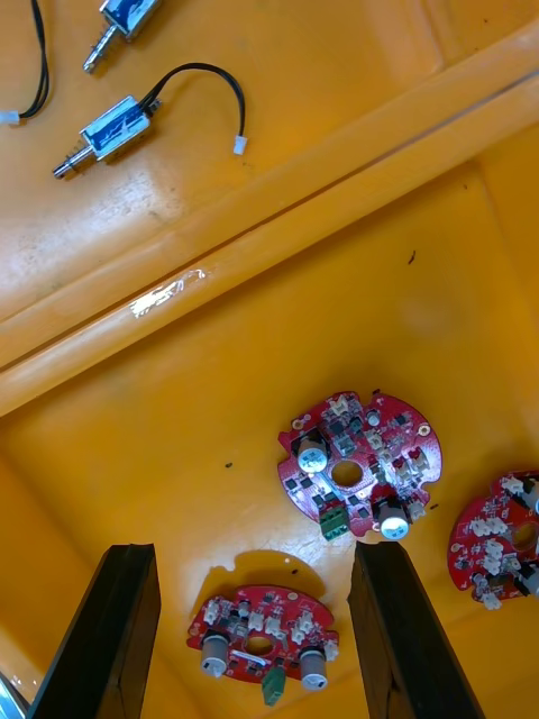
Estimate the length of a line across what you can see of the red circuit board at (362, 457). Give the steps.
Real span ≈ 9.0 cm
Edge pixels: (290, 496), (429, 423)
Apparent span = √((429 − 290)² + (496 − 423)²) = 157 px
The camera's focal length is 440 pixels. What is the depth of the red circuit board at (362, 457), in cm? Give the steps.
Depth = focal length × real span / apparent span = 440 × 9.0 / 157 = 25.2 cm
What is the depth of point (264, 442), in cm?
25.4
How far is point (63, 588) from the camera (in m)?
0.242
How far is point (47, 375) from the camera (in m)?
0.172
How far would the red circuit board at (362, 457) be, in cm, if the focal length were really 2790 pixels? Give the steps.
Depth = focal length × real span / apparent span = 2790 × 9.0 / 157 = 159.9 cm
